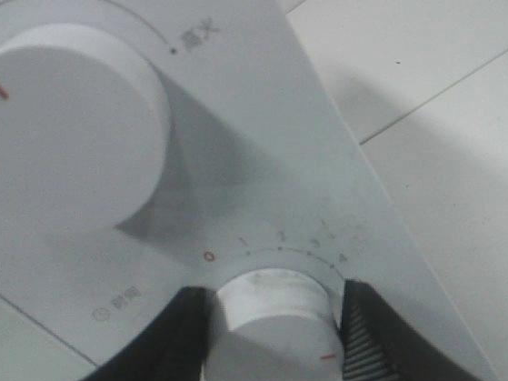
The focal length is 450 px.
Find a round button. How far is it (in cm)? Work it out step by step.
Position in the image: (75, 106)
Edges: (75, 25), (75, 232)
Size in pixels = 232 - 25 = 207 px
True size ≈ 4.0 cm
Distance from the camera = focal length * true size / size in pixels = 450 * 4.0 / 207 = 8.7 cm
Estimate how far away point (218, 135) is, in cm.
10.4
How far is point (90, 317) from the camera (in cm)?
12.3
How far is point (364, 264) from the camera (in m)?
0.127
